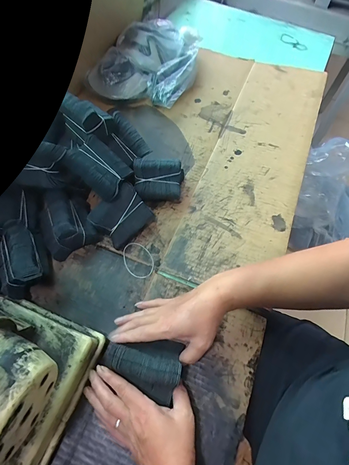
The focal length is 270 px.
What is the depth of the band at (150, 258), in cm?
46.8
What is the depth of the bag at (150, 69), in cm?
69.1
